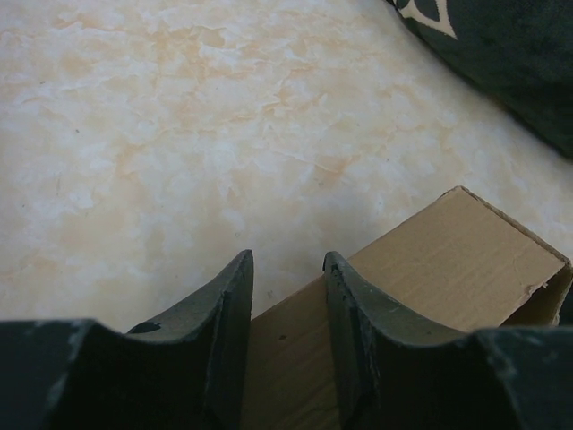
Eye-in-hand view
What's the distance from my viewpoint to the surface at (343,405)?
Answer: 10 centimeters
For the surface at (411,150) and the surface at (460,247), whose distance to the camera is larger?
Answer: the surface at (411,150)
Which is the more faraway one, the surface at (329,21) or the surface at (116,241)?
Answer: the surface at (329,21)
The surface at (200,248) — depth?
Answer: 31 centimeters
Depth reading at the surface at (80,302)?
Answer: 27 centimeters
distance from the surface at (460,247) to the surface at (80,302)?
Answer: 27 centimeters
